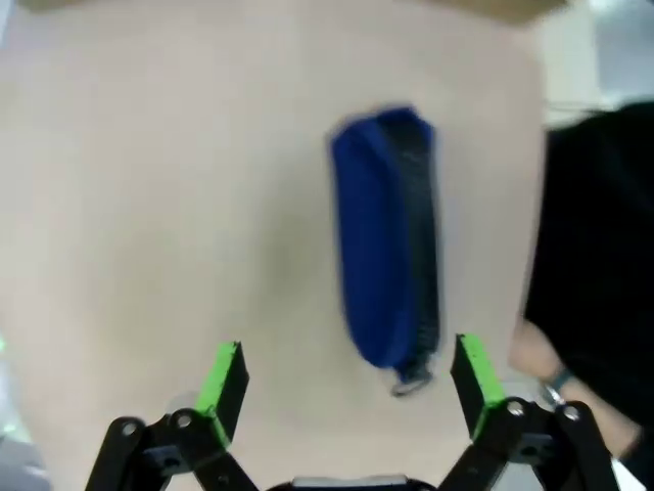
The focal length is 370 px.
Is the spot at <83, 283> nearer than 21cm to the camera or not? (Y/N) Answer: N
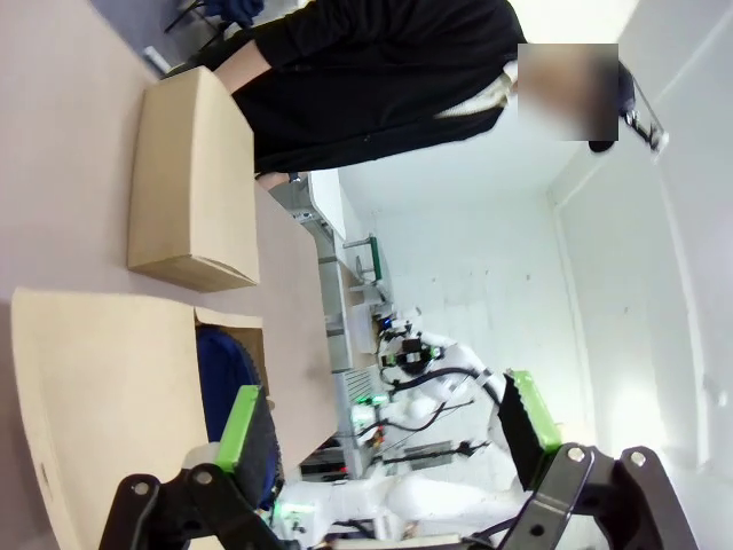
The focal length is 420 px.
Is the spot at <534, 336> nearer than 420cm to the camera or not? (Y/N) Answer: Y
